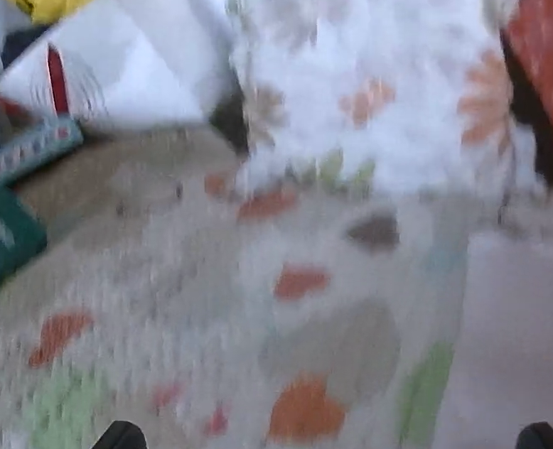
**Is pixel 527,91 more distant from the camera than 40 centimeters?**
yes

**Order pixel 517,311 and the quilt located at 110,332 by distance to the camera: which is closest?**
pixel 517,311

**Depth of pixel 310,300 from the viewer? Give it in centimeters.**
40.8 centimeters

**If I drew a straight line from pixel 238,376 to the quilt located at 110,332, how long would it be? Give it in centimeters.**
15.7 centimeters

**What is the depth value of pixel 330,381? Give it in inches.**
12.1 inches

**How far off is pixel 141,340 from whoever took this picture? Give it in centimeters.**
39.3 centimeters

